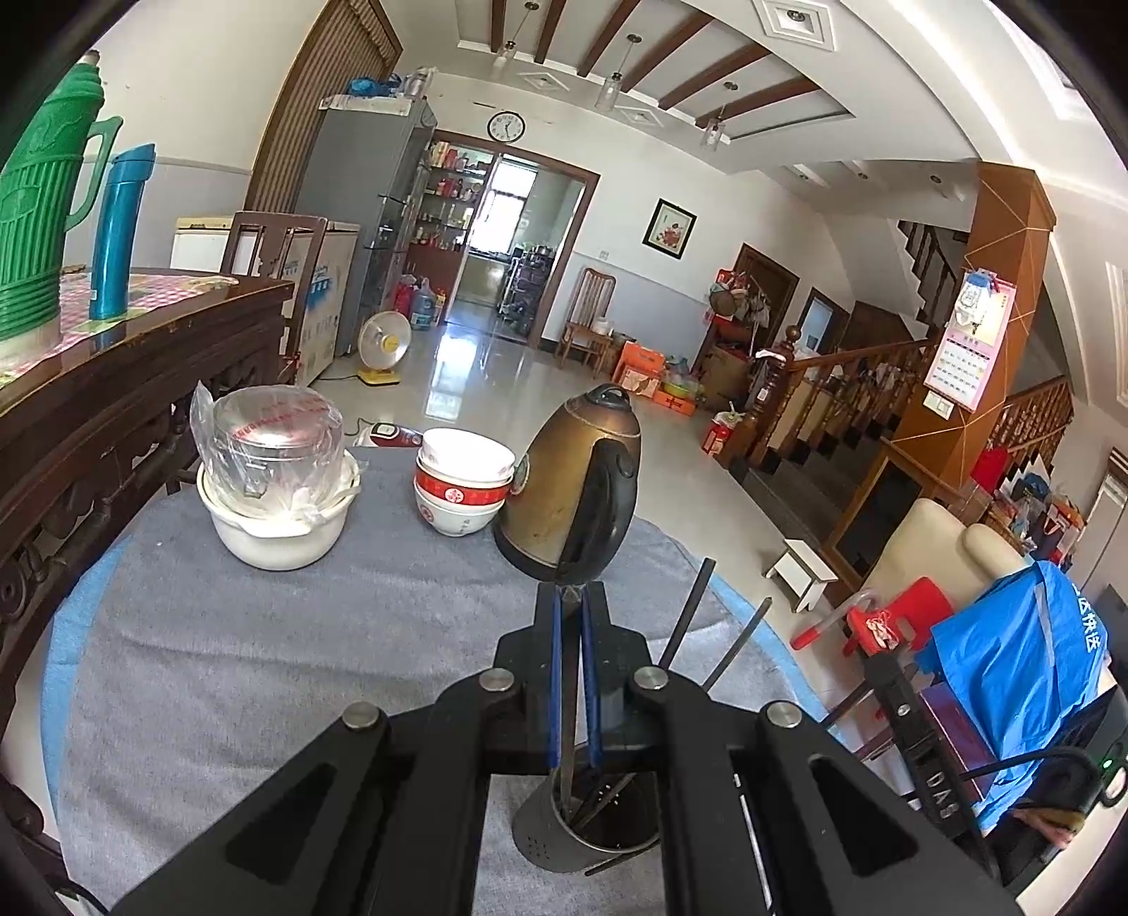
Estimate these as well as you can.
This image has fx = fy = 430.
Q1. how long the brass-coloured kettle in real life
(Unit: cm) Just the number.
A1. 24.0

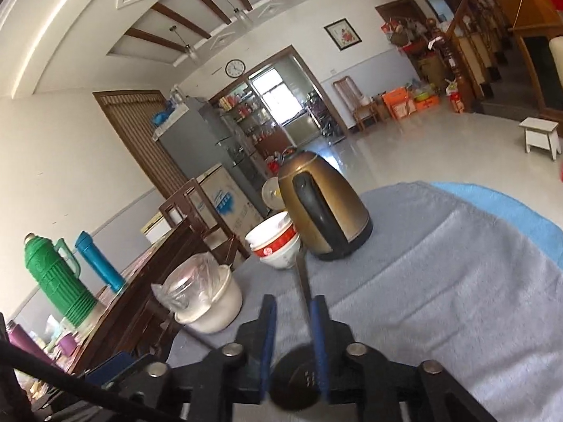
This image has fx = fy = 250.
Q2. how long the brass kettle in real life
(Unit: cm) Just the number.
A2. 21.6

